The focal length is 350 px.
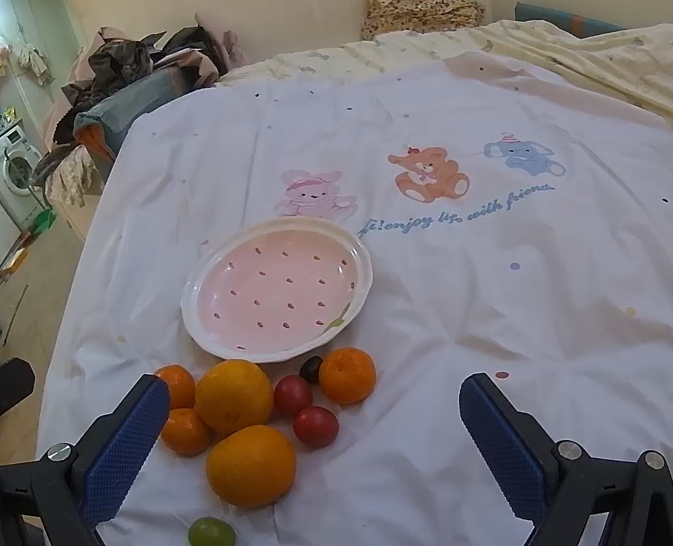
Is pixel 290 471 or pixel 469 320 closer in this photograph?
pixel 290 471

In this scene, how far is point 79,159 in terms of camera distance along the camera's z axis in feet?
2.297

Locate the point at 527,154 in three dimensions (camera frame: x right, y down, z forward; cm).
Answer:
(29.3, -18.0, 45.6)

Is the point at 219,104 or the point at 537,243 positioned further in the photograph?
the point at 219,104

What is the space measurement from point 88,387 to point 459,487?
33.5 centimetres

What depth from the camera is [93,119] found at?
0.468 metres

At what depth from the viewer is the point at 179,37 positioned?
1.103 meters

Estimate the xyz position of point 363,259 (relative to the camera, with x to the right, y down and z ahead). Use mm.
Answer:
(27, -13, 354)

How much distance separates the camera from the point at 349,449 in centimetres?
22.6

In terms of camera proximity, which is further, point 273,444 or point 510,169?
point 510,169

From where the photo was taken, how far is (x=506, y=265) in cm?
32.7

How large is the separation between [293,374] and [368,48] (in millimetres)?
1143

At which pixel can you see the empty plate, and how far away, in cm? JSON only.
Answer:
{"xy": [215, 343], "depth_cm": 30.5}

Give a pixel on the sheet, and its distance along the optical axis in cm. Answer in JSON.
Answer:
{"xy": [500, 309], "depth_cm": 29.0}

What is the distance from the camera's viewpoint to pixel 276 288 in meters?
0.376

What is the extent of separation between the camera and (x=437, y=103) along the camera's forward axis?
0.630 m

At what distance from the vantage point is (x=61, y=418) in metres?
0.252

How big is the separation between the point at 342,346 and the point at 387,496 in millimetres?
140

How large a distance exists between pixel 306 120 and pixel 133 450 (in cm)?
67.5
